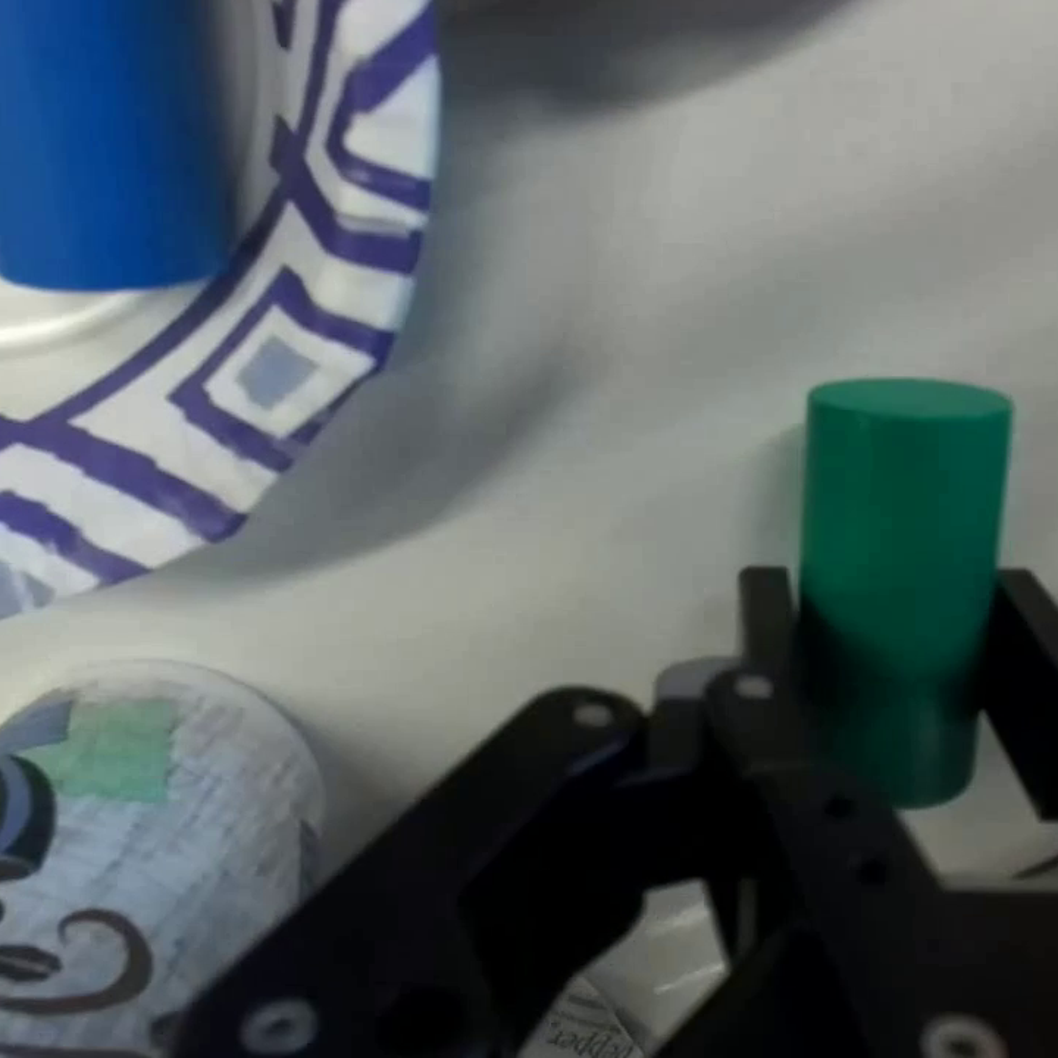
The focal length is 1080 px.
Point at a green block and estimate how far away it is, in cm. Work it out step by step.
Pixel: (905, 484)
Opposite edges: (798, 587), (992, 598)
Apparent size = √((992 − 798)² + (598 − 587)²) = 194 px
Real size ≈ 2.8 cm
Depth = focal length × real size / apparent size = 1080 × 2.8 / 194 = 15.6 cm
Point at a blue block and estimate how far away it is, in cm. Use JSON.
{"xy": [93, 146], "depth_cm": 13.2}
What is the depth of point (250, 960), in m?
0.085
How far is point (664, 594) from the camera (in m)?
0.200
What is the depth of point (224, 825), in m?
0.164
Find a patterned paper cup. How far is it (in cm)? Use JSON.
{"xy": [181, 810], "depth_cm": 16.0}
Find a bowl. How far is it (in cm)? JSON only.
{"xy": [21, 472], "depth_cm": 15.5}
